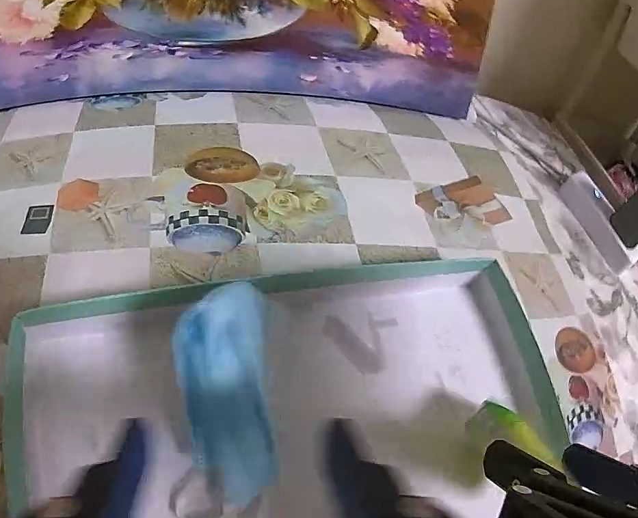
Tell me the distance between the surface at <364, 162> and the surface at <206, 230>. 14.5 cm
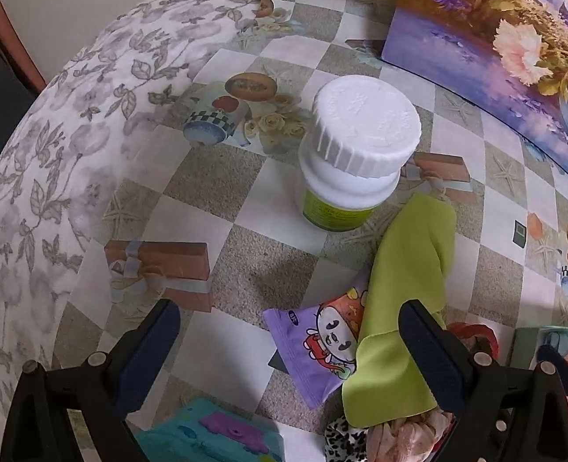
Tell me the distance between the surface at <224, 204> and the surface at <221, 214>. 0.8 cm
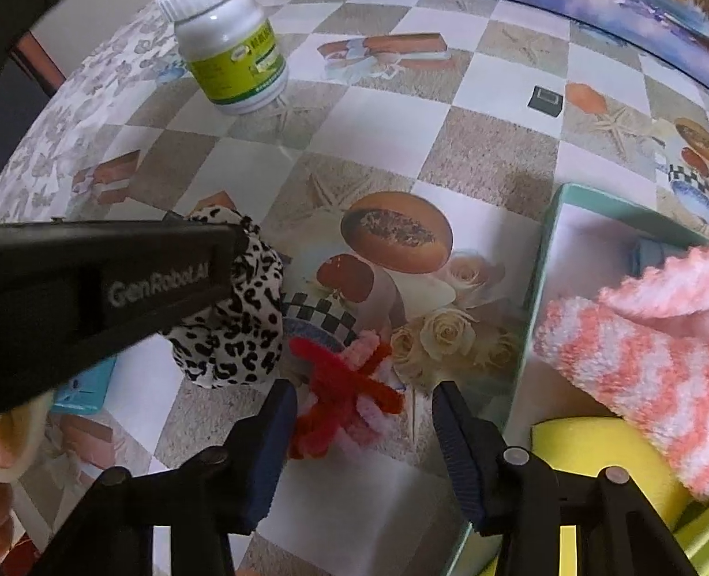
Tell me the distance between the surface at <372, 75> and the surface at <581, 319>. 19.2 cm
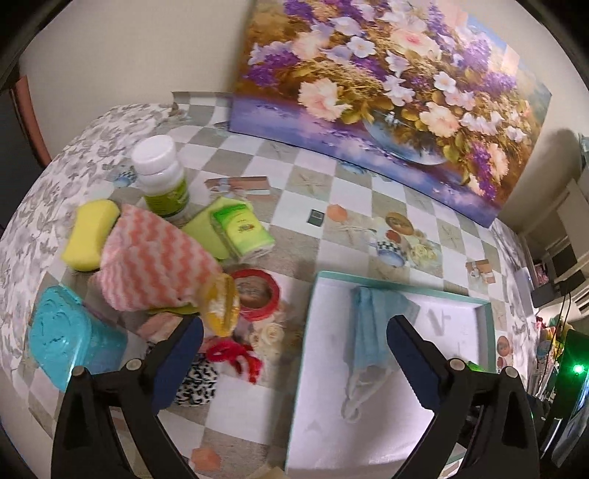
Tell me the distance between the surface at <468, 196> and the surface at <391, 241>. 24.0 cm
